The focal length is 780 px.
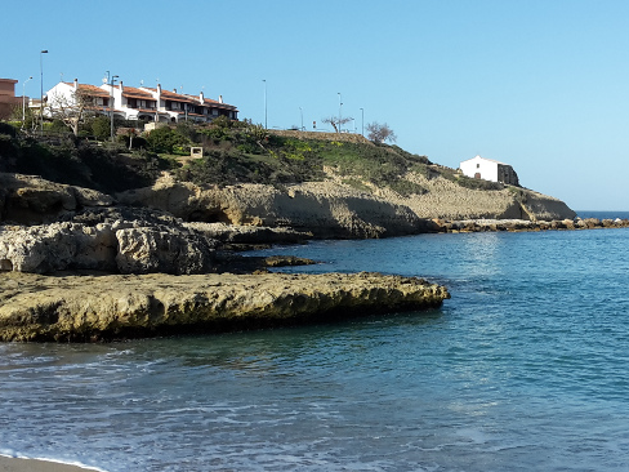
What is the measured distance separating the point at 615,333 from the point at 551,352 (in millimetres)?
3283

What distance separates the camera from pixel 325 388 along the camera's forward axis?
1130 cm

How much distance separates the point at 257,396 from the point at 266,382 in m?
0.90

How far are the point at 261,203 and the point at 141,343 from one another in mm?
39109

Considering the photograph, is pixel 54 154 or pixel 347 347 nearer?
pixel 347 347

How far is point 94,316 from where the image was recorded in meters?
14.4

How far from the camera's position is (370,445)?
839 cm

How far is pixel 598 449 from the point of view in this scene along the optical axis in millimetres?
8432

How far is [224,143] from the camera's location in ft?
233

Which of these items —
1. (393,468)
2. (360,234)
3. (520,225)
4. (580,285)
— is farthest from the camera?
(520,225)

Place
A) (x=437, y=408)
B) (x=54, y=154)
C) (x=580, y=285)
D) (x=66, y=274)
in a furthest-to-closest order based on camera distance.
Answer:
(x=54, y=154)
(x=580, y=285)
(x=66, y=274)
(x=437, y=408)

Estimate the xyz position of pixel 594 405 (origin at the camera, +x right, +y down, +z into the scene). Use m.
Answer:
(3.82, 2.31, 10.52)

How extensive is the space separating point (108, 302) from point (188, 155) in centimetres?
4787

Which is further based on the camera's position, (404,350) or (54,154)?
(54,154)

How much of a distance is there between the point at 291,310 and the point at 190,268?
693 cm

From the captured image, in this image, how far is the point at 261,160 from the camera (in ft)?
229

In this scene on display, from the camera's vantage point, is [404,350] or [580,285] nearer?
[404,350]

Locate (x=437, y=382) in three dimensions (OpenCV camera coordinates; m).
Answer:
(1.91, 2.26, 11.97)

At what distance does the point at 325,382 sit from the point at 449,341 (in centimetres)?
464

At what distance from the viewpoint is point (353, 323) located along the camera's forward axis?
17.3m

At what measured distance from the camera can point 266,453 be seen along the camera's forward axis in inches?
317

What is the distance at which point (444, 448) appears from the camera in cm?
835

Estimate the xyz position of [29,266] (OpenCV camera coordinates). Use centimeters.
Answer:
(-694, 74, 1887)
